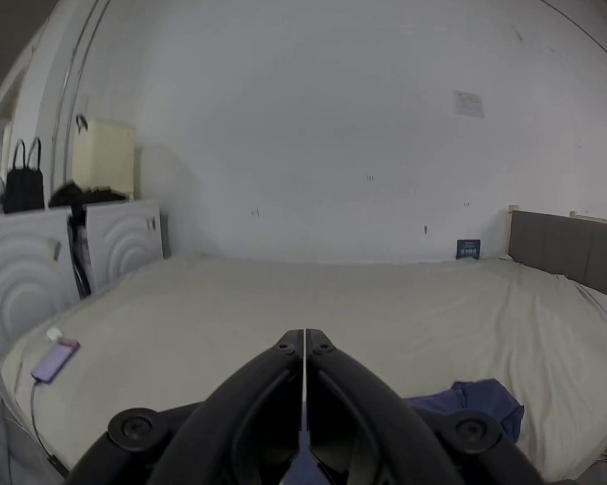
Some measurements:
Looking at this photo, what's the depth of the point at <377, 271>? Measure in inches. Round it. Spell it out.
Forty-two inches.

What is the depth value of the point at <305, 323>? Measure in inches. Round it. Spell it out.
Twenty-four inches.

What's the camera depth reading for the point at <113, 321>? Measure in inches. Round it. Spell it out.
Twenty-one inches.

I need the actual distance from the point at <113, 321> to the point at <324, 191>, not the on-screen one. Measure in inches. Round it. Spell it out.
Forty-four inches.

